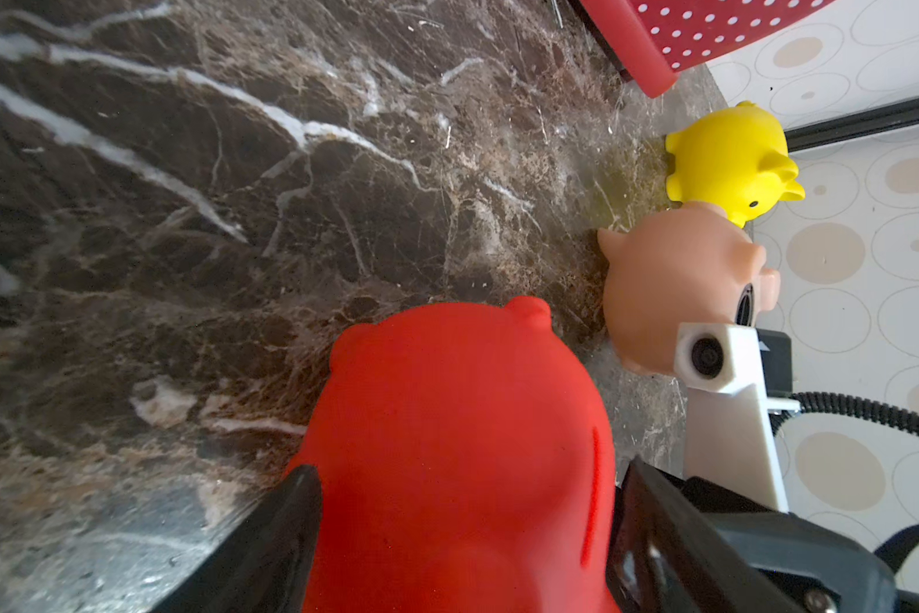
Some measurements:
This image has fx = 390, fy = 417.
Would the camera flash's light be stronger by the time it reached the red piggy bank near (459, 438) than at the yellow piggy bank near (734, 168)?
=> yes
If the robot must leave behind whichever item appears nearer the top of the photo, which of the peach piggy bank near (688, 272) or the yellow piggy bank near (734, 168) does it take?
=> the peach piggy bank
Which has less clearance from the photo's top edge, the red piggy bank near (459, 438) or the yellow piggy bank near (734, 168)?
=> the yellow piggy bank
From the camera's view, would pushing the yellow piggy bank near (734, 168) on its right side make it slide toward the red piggy bank near (459, 438)?
=> yes
If someone wrongly assumed the peach piggy bank near (688, 272) and the red piggy bank near (459, 438) were equally far from the camera, would they underestimate or overestimate how big the red piggy bank near (459, 438) is compared with the peach piggy bank near (688, 272)?
=> overestimate
Put a dot at the midpoint of the red piggy bank near (459, 438) and the peach piggy bank near (688, 272): is the peach piggy bank near (688, 272) to the dot's right or left?
=> right
